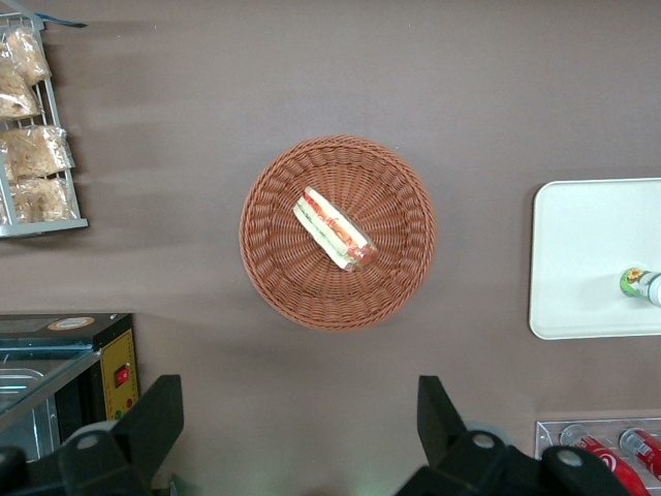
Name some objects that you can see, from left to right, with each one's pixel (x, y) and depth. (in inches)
- plastic bagged bread: [21, 45]; 21.1 in
- plastic bagged bread: [32, 151]; 21.9 in
- plastic bagged bread: [35, 199]; 22.2 in
- gray plastic crate: [43, 90]; 22.3 in
- black toaster oven: [61, 374]; 19.5 in
- wrapped sandwich: [349, 247]; 21.8 in
- brown wicker basket: [373, 184]; 24.0 in
- white tray: [586, 234]; 25.3 in

